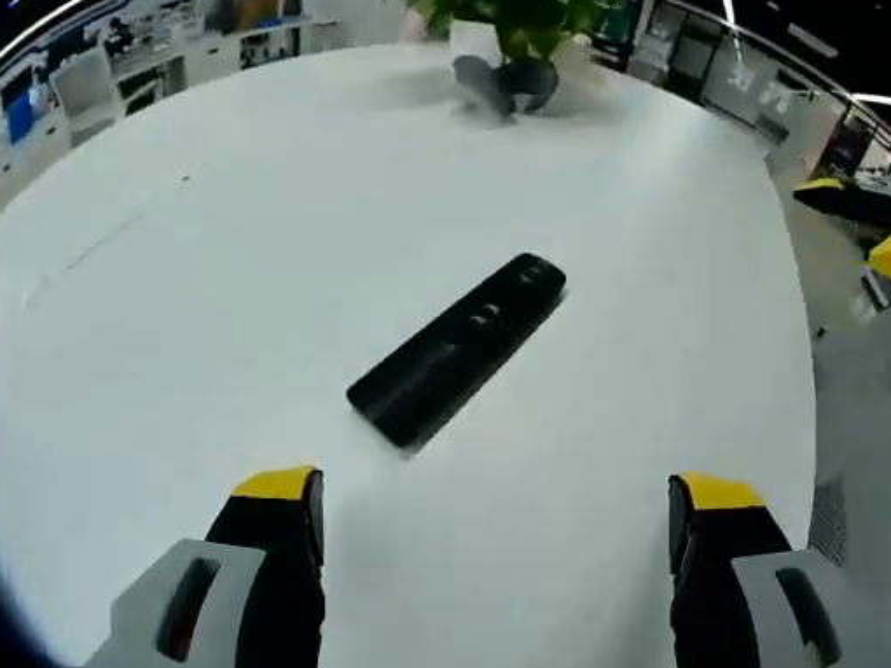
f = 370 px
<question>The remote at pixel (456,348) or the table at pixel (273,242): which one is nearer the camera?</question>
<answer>The remote</answer>
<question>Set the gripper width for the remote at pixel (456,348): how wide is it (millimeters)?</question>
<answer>~42 millimeters</answer>
